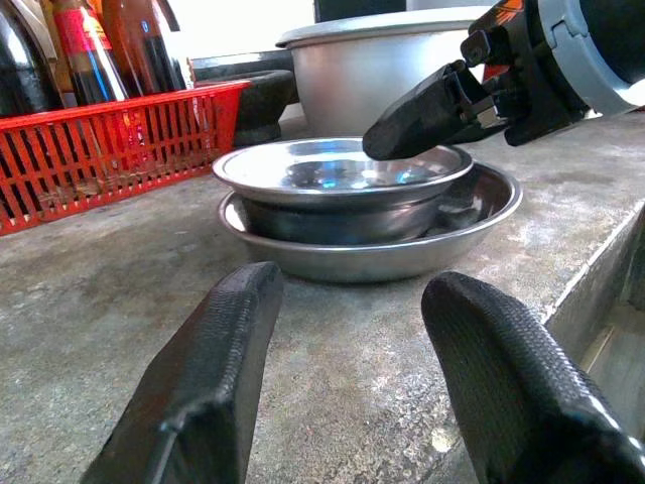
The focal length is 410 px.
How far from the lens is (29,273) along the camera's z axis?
0.815ft

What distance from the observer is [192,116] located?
38.8cm

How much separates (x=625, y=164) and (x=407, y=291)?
258mm

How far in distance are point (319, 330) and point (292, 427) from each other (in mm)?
48

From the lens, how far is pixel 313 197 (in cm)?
18.4

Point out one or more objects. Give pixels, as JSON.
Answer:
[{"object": "stacked steel bowls", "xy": [353, 193]}]

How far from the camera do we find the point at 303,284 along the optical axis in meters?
0.20

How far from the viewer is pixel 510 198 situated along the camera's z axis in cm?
19.8

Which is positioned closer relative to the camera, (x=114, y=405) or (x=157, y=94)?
(x=114, y=405)

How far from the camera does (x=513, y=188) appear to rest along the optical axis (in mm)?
201

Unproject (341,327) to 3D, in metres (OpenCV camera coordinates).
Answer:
(0.007, 0.036, 0.168)

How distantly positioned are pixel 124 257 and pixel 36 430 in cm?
13.5

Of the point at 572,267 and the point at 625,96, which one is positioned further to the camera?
the point at 572,267

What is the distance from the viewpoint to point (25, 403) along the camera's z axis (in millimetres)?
146

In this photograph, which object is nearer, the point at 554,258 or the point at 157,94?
the point at 554,258

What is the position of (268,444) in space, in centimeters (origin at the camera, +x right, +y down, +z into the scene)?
(-1.6, 6.0, 12.0)

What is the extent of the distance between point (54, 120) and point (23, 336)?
19.0cm

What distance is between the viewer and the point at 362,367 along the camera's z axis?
0.477 feet
